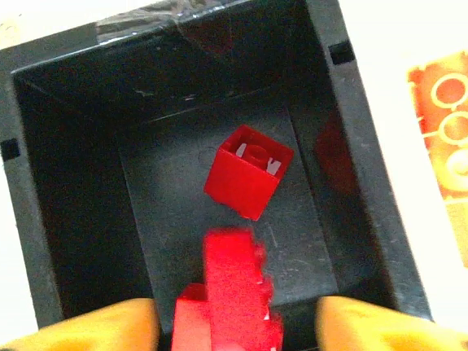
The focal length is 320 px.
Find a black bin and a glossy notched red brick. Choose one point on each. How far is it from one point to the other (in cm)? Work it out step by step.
Black bin: at (115, 109), depth: about 15.2 cm
Glossy notched red brick: at (242, 182), depth: about 15.4 cm
Difference in the image plane: about 7.0 cm
Depth difference = 15.4 - 15.2 = 0.2 cm
Straight-line distance = sqrt(difference in the image plane^2 + depth difference^2) = sqrt(7.0^2 + 0.2^2) = 7.0 cm
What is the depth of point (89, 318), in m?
0.078
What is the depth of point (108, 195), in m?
0.154
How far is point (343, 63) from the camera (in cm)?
9.7
